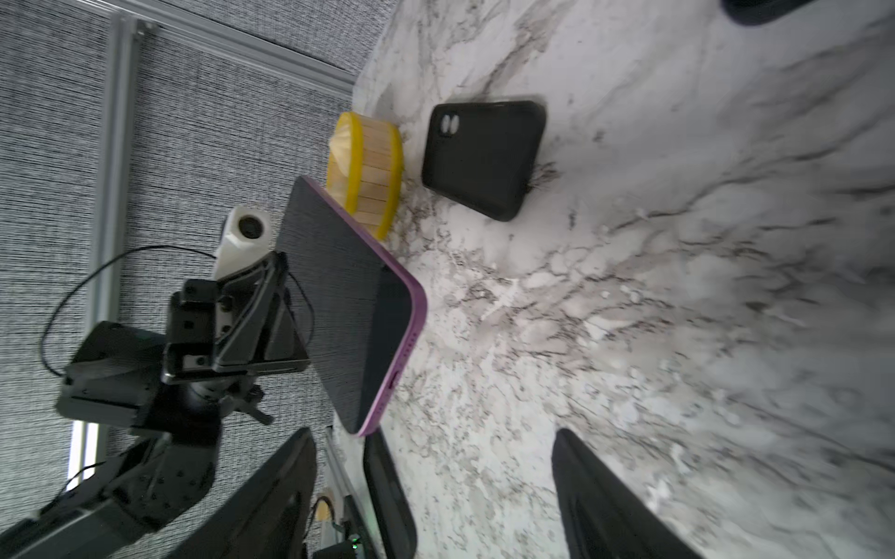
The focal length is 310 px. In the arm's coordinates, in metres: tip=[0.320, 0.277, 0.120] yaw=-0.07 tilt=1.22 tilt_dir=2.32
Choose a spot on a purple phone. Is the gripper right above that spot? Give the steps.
Purple phone: pixel (359, 309)
Going straight down, the gripper lands at: (636, 414)
Gap right in the picture ≈ -0.050 m
Gap up in the picture ≈ 0.044 m
Picture right, in the arm's axes = (cos(yaw), sin(yaw)) = (cos(-0.07), sin(-0.07)) = (0.998, -0.070)
Picture up, in the arm's axes = (-sin(yaw), cos(yaw)) = (0.070, 0.998)
Move = gap right · picture right + gap up · picture up = -0.050 · (0.998, -0.070) + 0.044 · (0.070, 0.998) = (-0.047, 0.047) m
Goal = tip + move = (0.320, 0.277) + (-0.047, 0.047) = (0.273, 0.324) m
Length of the move = √((-0.047)² + 0.047²) = 0.066 m
Lined up (within 0.02 m)? 0.066 ≥ 0.02, so no
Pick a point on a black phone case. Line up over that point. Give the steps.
Black phone case: pixel (477, 161)
Going straight down, the gripper lands at: (636, 414)
Gap right in the picture ≈ -0.095 m
Gap up in the picture ≈ 0.166 m
Picture right, in the arm's axes = (cos(yaw), sin(yaw)) = (cos(-0.07), sin(-0.07)) = (0.998, -0.070)
Picture up, in the arm's axes = (-sin(yaw), cos(yaw)) = (0.070, 0.998)
Move = gap right · picture right + gap up · picture up = -0.095 · (0.998, -0.070) + 0.166 · (0.070, 0.998) = (-0.083, 0.172) m
Goal = tip + move = (0.320, 0.277) + (-0.083, 0.172) = (0.237, 0.449) m
Length of the move = √((-0.083)² + 0.172²) = 0.191 m
Lined up to begin with (within 0.02 m)? 0.191 ≥ 0.02, so no
